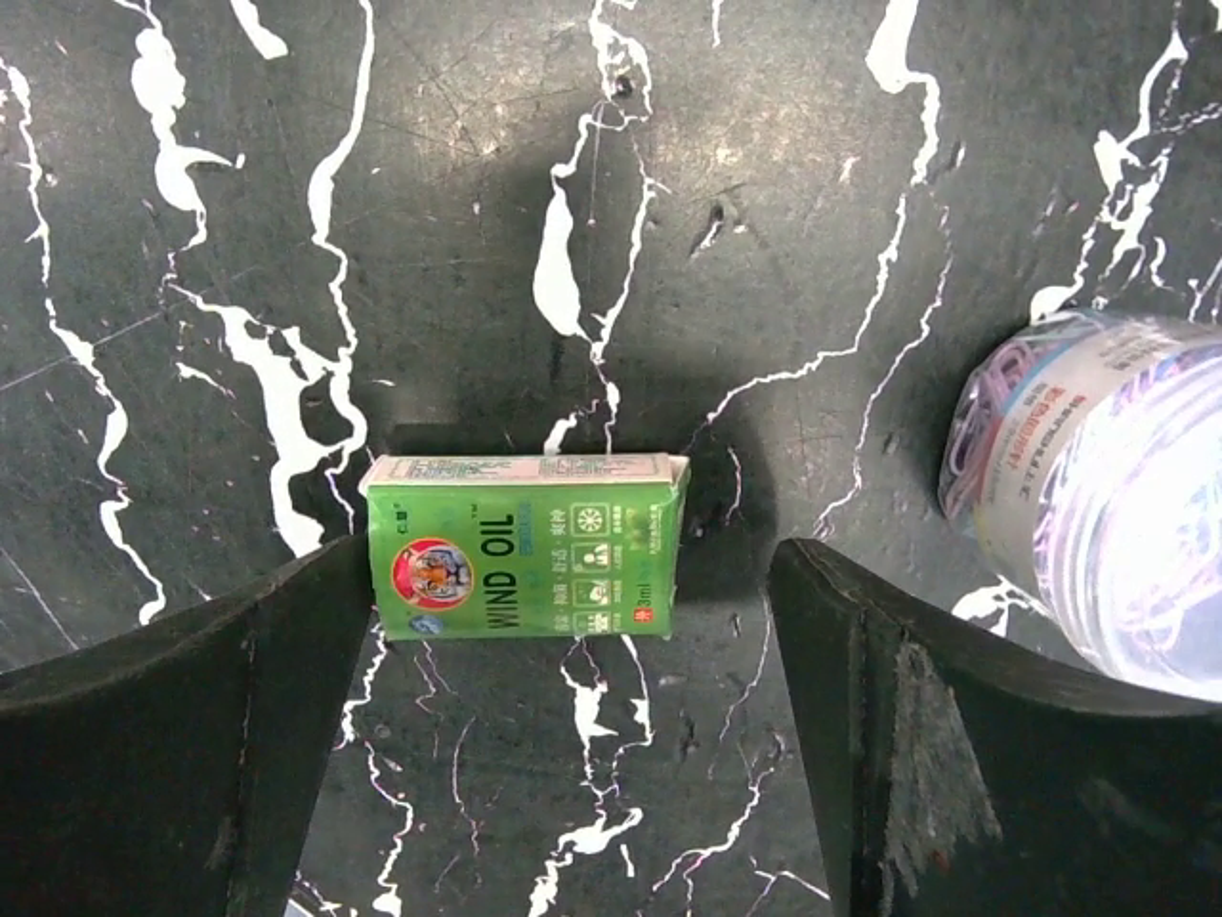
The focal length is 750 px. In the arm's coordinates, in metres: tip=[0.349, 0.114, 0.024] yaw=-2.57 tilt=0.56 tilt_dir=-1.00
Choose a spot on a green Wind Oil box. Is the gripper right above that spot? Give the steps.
Green Wind Oil box: pixel (527, 545)
Where the gripper would land: (571, 550)
Offset right in the picture ~ -0.007 m
Offset up in the picture ~ 0.006 m
Picture right, in the arm's axes = (cos(yaw), sin(yaw)) = (cos(-2.57), sin(-2.57)) = (-0.841, -0.541)
Picture up, in the arm's axes = (-sin(yaw), cos(yaw)) = (0.541, -0.841)
Move = offset right * picture right + offset up * picture up = -0.007 * (-0.841, -0.541) + 0.006 * (0.541, -0.841) = (0.009, -0.001) m
New position = tip + move = (0.349, 0.114) + (0.009, -0.001) = (0.358, 0.113) m
Distance to move = sqrt(0.009**2 + (-0.001)**2) = 0.009 m
Lined up (within 0.02 m)? 0.009 < 0.02, so yes
